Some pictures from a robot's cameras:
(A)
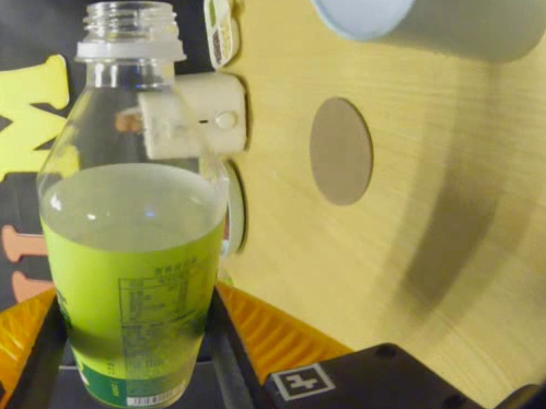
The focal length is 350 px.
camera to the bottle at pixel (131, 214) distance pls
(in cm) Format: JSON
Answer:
{"answer_cm": 8.9}
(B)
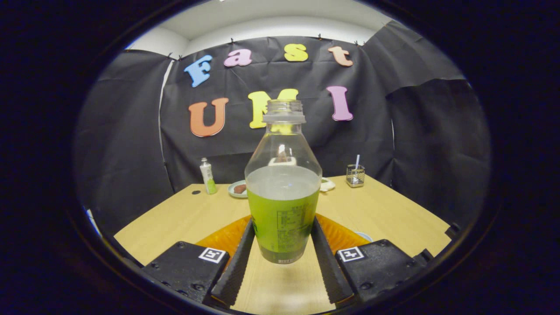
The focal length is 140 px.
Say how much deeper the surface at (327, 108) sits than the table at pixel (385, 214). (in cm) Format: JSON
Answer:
{"answer_cm": 50.4}
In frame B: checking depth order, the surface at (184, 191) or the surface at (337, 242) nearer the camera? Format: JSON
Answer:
{"answer": "surface at (337, 242)"}
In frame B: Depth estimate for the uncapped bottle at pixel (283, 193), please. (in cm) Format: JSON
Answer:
{"answer_cm": 9.3}
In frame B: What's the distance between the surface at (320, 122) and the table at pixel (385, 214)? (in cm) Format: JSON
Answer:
{"answer_cm": 70.2}
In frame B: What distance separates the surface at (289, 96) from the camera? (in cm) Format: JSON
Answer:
{"answer_cm": 81.4}
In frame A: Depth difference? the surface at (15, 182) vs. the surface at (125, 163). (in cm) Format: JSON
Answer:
{"answer_cm": 62.4}
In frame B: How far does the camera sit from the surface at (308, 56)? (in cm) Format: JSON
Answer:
{"answer_cm": 72.6}
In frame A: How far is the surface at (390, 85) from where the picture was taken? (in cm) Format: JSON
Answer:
{"answer_cm": 24.0}
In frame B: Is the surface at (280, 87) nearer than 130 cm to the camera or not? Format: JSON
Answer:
{"answer": true}
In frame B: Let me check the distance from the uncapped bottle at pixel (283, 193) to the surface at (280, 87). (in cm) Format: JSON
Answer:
{"answer_cm": 90.5}
